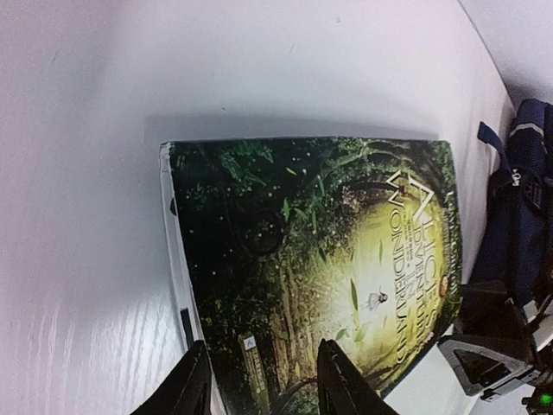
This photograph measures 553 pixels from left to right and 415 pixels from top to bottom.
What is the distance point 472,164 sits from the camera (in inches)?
10.24

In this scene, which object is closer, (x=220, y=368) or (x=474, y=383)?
(x=220, y=368)

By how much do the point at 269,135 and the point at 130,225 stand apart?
2.86 inches

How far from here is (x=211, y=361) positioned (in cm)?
8.7

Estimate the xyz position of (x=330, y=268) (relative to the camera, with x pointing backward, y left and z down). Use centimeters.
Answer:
(-11.8, -2.5, 2.7)

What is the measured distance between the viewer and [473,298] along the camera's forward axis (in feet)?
0.677

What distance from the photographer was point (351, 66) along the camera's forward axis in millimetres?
156

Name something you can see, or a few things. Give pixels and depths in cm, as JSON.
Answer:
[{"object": "cover", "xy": [328, 259], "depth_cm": 11.7}]

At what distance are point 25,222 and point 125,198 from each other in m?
0.043

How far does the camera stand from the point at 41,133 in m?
0.085

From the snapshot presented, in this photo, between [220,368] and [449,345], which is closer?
[220,368]

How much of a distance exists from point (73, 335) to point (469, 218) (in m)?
0.349

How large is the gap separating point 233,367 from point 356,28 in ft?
0.623

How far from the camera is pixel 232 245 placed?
0.314 ft

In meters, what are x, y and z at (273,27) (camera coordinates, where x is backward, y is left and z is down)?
(-0.128, -0.002, -0.086)

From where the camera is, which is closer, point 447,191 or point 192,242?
point 192,242

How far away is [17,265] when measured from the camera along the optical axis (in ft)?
0.275

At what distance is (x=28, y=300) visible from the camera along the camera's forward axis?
0.086 meters
